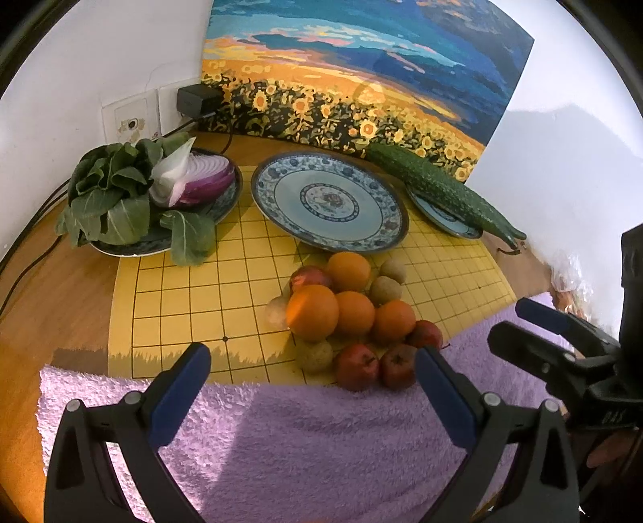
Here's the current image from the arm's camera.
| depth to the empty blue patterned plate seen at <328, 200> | 27cm |
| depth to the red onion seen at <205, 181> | 17cm |
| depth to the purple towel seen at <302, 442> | 12cm |
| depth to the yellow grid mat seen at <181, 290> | 17cm |
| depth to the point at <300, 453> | 12cm |
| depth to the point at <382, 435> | 13cm |
